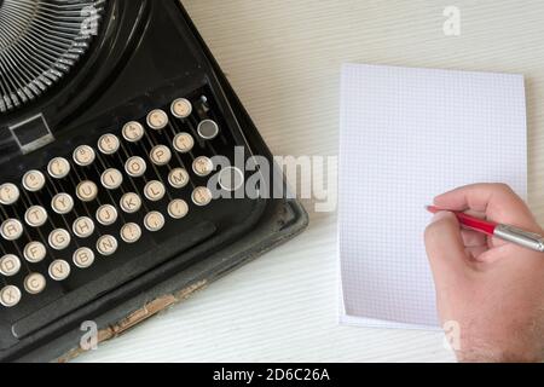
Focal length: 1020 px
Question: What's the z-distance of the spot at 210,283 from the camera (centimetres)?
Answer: That's 77.8 centimetres.

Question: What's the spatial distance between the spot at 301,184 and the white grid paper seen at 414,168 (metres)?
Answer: The distance is about 0.091 metres.

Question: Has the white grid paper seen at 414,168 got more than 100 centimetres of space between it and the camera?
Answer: Nope

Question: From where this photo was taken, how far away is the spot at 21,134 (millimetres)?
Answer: The depth is 742 millimetres.

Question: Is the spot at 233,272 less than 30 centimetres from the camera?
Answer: Nope

